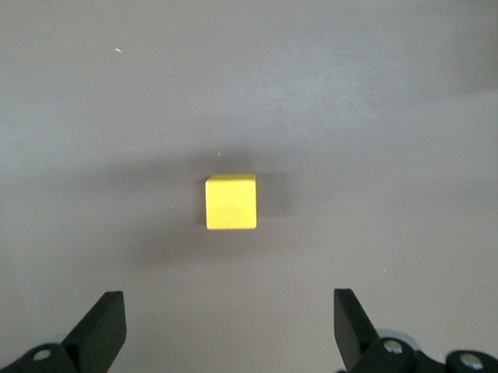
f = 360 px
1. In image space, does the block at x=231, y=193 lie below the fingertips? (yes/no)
no
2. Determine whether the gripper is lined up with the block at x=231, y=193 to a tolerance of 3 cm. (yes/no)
yes
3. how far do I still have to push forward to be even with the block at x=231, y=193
18.9 cm
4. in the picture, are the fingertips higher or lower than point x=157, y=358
higher
